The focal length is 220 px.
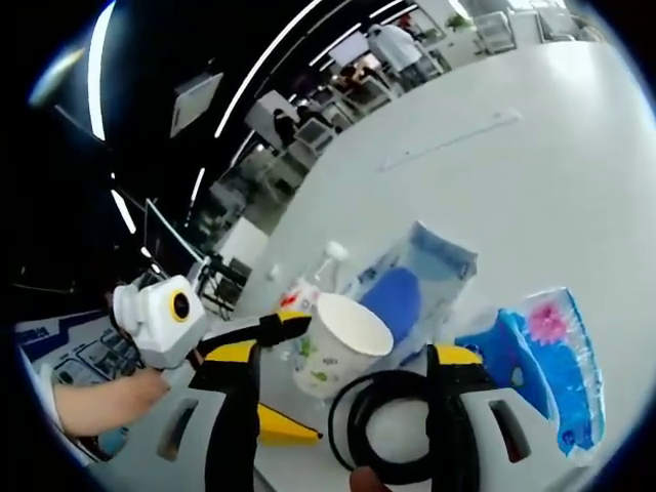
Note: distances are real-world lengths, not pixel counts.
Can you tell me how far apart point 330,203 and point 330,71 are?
12.266ft

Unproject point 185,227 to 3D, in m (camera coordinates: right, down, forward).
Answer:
(-3.567, -0.534, 4.001)

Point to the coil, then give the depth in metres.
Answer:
(395,431), 0.128 metres

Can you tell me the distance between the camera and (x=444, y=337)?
0.516 feet

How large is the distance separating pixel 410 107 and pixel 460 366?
71.2 centimetres

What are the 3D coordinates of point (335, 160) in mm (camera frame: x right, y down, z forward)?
(-18, -311, 705)

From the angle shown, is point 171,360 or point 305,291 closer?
point 171,360

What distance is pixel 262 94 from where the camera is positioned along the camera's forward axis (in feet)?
12.577

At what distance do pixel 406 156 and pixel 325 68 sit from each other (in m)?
3.804

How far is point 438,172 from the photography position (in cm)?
28.7

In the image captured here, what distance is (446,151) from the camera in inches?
11.84

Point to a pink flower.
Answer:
[547, 322]

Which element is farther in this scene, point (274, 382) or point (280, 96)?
point (280, 96)

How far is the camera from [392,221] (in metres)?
0.300

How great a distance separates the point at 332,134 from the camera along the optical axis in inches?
105.74

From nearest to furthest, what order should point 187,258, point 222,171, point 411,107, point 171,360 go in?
point 171,360 < point 187,258 < point 411,107 < point 222,171

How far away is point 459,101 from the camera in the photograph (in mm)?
362

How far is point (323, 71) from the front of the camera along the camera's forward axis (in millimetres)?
2740

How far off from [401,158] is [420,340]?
34.7 centimetres
